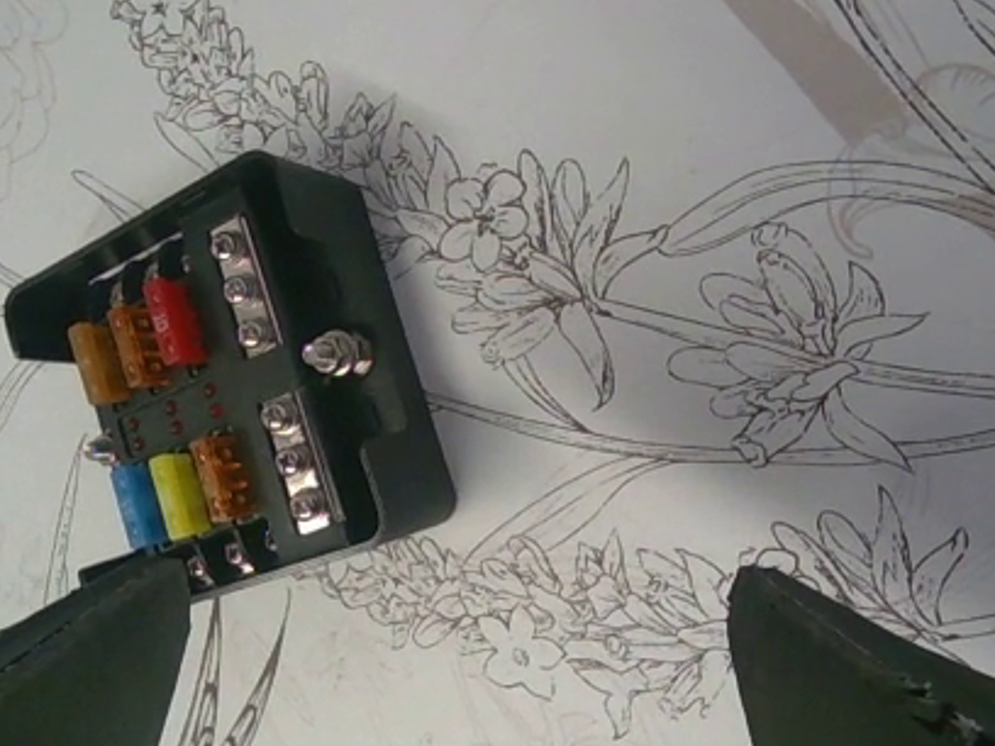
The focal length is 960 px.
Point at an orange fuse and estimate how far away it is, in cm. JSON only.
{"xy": [91, 342], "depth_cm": 22.0}
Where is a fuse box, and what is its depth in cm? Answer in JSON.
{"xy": [228, 330], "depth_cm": 21.3}
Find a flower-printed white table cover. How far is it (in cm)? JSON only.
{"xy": [796, 201], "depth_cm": 18.2}
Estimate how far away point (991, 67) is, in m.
0.166
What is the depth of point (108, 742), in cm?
11.7
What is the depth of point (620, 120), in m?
0.195
